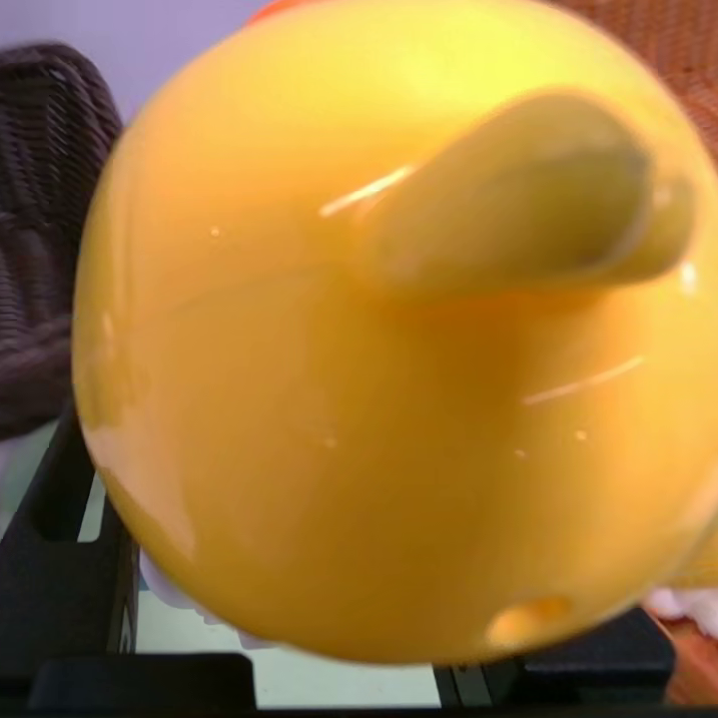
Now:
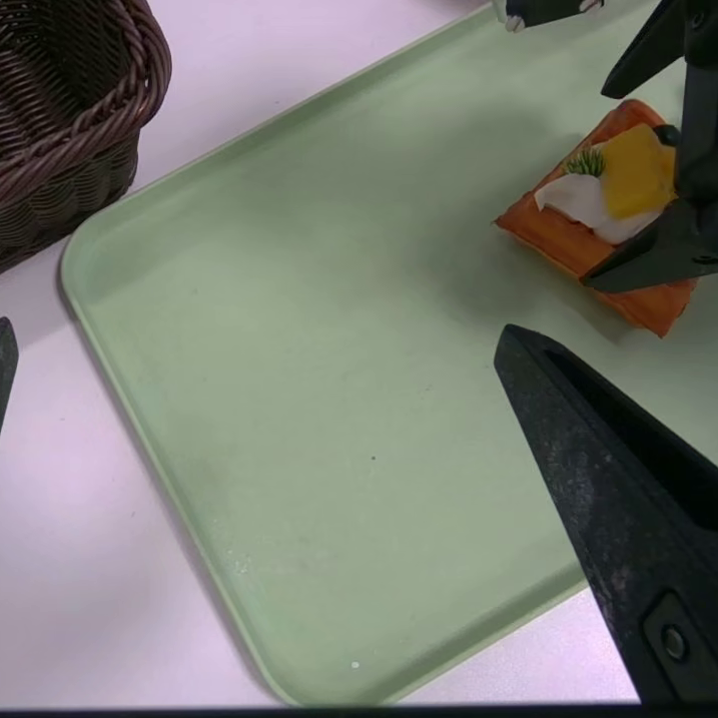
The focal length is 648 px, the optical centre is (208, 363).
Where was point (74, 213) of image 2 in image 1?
[37, 415]
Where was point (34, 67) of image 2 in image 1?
[53, 252]
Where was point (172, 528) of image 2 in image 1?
out of view
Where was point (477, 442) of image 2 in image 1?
out of view
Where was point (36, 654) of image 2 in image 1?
out of view
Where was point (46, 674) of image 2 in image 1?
out of view
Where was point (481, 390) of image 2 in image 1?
out of view
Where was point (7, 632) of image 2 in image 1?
out of view
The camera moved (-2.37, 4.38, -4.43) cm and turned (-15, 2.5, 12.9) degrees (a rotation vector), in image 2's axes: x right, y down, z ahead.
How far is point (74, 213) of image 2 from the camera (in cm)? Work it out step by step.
Match in image 1: (37, 415)
Lens distortion: small
Corrected for the turn = (37, 415) rotated by (15, -2.5, -12.9) degrees = (2, 286)
Shift in y = 286 - 213 = 73 px
Pixels from centre = 286 - 363 = -77 px
Depth = (focal length * move down - pixels from centre * move ahead) / shift = (648 * 4.38 - (-77) * (-4.43)) / 73 = (2838.24 - 341.11) / 73 = 2497.13 / 73 = 34.2 cm
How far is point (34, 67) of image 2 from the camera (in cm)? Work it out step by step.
Match in image 1: (53, 252)
Lens distortion: small
Corrected for the turn = (53, 252) rotated by (15, -2.5, -12.9) degrees = (-33, 110)
Shift in x = -33 - 34 = -67 px
Pixels from centre = -33 - 208 = -241 px
Depth = (focal length * move right - pixels from centre * move ahead) / shift = (648 * (-2.37) - (-241) * (-4.43)) / (-67) = (-1535.76 - 1067.63) / (-67) = -2603.39 / (-67) = 38.9 cm
